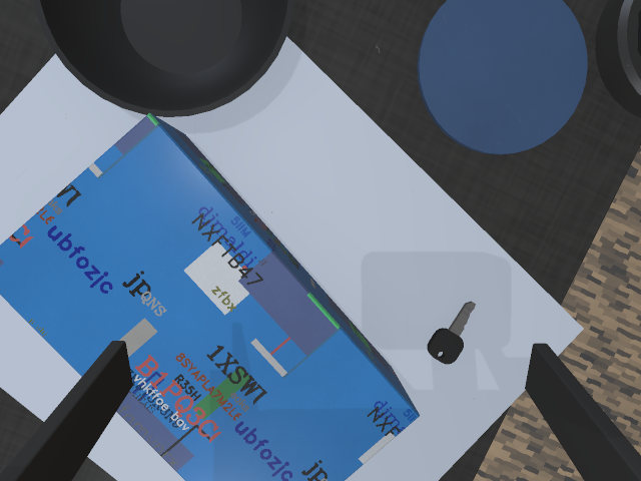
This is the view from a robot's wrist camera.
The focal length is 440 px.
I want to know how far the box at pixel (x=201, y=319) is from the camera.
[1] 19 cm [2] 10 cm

1

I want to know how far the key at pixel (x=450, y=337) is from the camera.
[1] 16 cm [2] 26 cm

2

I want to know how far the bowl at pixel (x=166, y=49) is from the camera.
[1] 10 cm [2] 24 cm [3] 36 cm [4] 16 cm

2

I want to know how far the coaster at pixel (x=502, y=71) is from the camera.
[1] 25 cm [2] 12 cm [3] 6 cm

1

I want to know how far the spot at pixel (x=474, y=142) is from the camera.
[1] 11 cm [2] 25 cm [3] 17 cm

2

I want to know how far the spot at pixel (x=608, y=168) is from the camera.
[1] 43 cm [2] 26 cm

2

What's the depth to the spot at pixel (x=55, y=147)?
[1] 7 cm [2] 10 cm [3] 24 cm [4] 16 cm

3

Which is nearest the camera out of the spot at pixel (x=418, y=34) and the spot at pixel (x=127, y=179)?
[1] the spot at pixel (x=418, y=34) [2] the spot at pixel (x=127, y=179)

2

